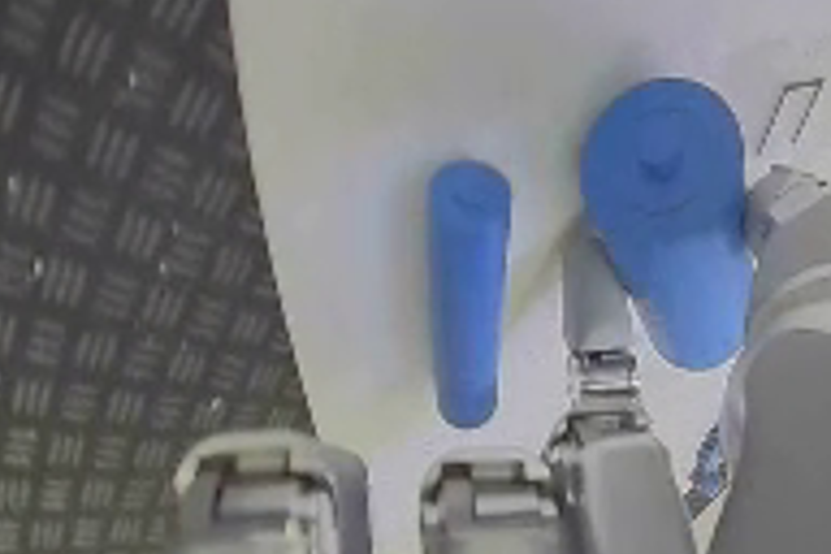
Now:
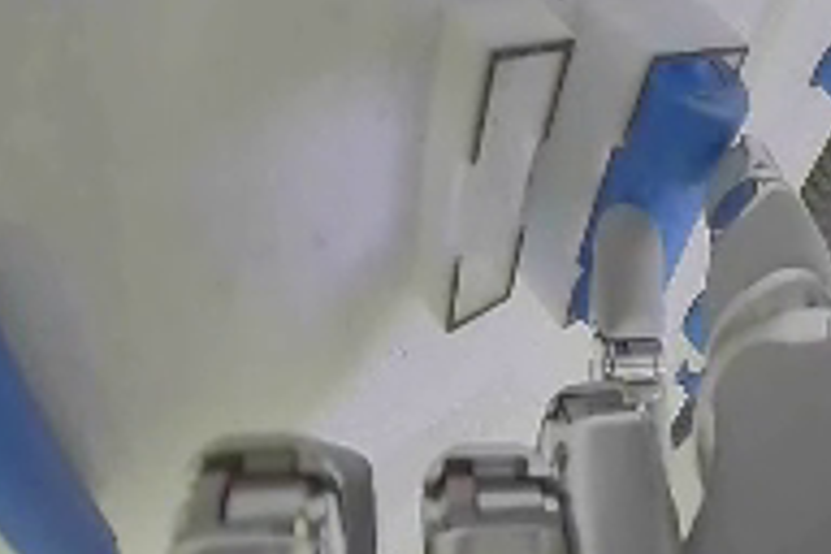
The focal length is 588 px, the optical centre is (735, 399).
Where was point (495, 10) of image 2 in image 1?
[772, 57]
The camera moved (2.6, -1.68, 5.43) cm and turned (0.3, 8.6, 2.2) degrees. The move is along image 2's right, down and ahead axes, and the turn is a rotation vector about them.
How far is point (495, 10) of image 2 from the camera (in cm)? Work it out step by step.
Match in image 1: (772, 57)
Lens distortion: too large to triangulate
Estimated depth ≈ 8.6 cm
